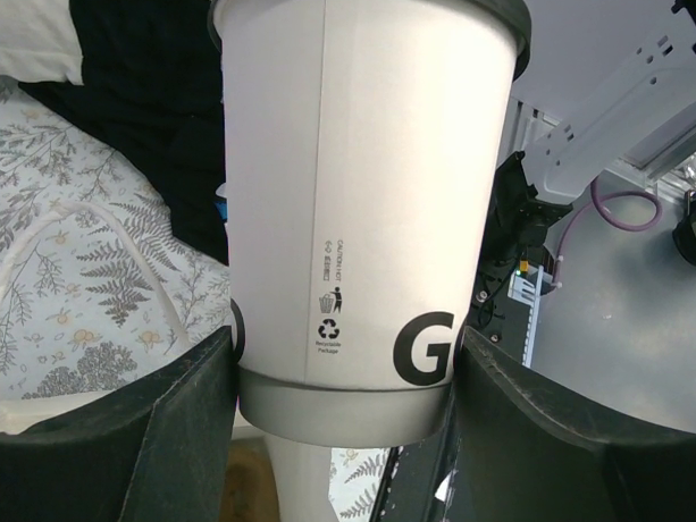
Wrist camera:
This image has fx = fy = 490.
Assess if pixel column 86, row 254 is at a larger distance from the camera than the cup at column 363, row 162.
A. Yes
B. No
A
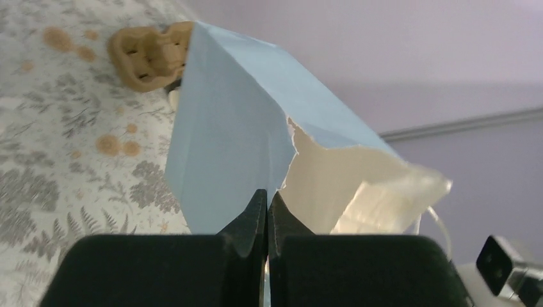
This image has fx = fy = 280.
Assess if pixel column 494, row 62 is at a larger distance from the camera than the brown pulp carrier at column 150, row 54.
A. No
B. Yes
B
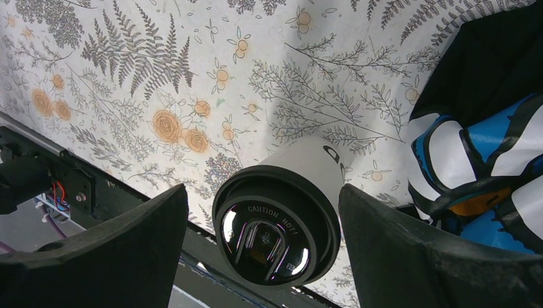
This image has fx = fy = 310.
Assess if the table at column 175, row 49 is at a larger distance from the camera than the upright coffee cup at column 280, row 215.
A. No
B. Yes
B
